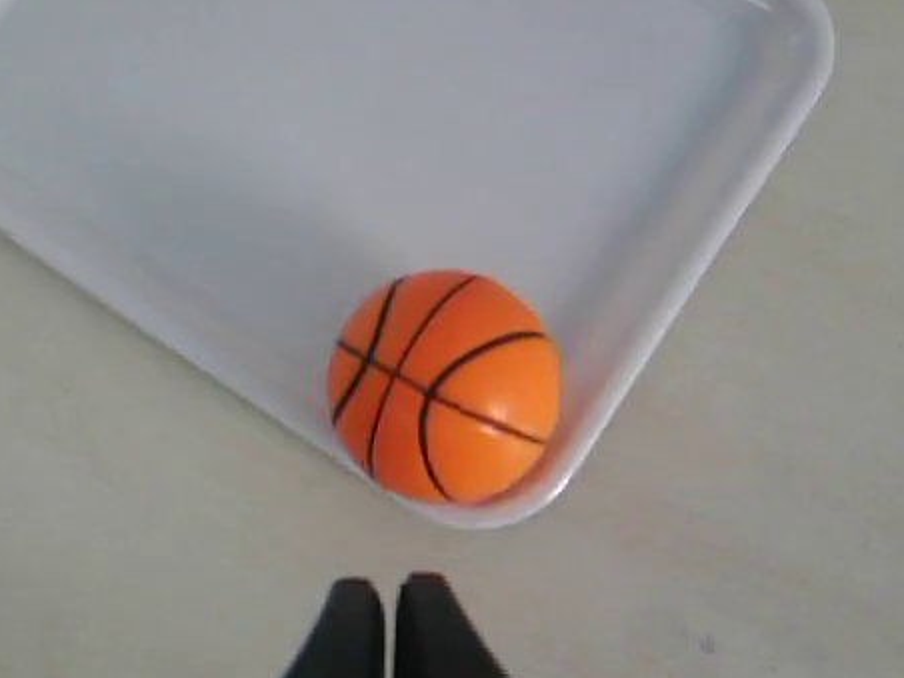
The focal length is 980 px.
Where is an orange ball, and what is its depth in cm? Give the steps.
Pixel: (447, 387)
Edges: (327, 388), (561, 388)
Size in pixels = 561 - 327 = 234 px
True size ≈ 5.6 cm
Distance = focal length × true size / size in pixels = 980 × 5.6 / 234 = 23.5 cm
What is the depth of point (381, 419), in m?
0.227
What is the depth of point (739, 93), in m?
0.290
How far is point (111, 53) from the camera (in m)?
0.322
